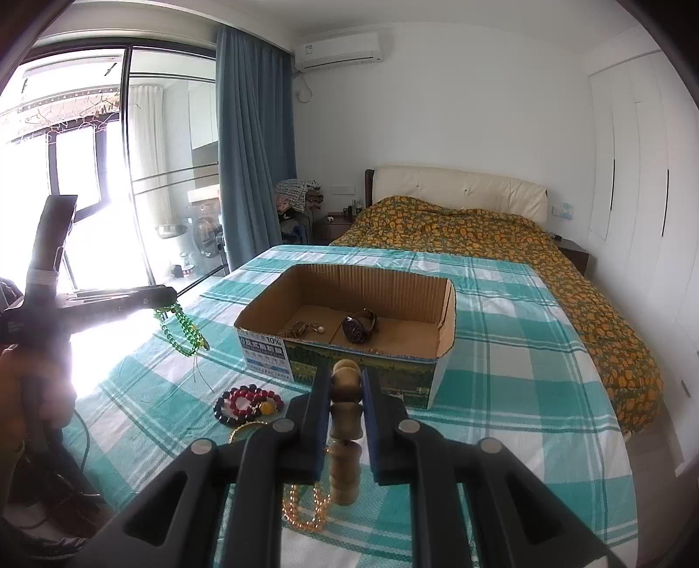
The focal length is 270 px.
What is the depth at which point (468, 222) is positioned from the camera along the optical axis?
76.76 inches

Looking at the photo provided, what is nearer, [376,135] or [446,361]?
[446,361]

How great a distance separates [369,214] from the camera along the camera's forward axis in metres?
2.225

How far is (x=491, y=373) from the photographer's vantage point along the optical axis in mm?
347

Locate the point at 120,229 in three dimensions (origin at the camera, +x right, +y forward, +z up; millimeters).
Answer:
(-1787, 1521, 582)

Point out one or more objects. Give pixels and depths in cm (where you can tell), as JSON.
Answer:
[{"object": "glass door", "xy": [87, 175]}, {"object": "amber bead string", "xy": [306, 511]}, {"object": "box", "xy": [262, 314], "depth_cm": 42.8}, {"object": "wooden bead bracelet", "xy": [346, 418]}]

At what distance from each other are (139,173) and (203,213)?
3.315ft

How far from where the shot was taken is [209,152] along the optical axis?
2.280m

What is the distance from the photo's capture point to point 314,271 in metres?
0.497

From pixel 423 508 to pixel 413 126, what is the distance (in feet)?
8.811

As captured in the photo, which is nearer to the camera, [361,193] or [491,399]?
[491,399]

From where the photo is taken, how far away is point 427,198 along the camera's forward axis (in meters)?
2.175

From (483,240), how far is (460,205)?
0.469m

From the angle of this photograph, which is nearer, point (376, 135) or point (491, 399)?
point (491, 399)

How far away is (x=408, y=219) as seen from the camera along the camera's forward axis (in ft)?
6.752

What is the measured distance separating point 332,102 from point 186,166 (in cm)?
177.8

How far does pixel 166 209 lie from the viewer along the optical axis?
2.565 meters

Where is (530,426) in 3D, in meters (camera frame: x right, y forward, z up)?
(0.237, 0.254, -0.158)
